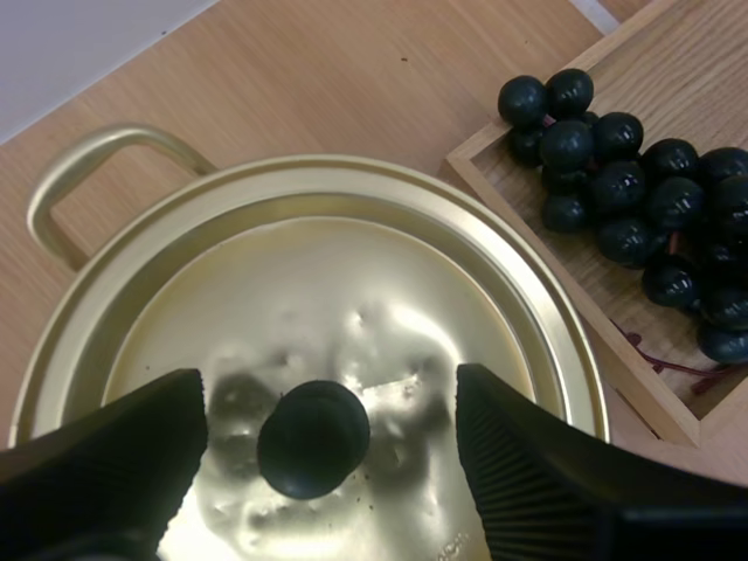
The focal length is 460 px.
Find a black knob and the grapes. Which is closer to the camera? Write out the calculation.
Black knob: at (312, 437), depth ~ 10.5 cm
Grapes: at (631, 198), depth ~ 17.5 cm
Compare the depths: 10.5 < 17.5
Closer to the camera: black knob
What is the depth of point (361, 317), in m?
0.139
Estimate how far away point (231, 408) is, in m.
0.132
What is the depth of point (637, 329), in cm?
20.6
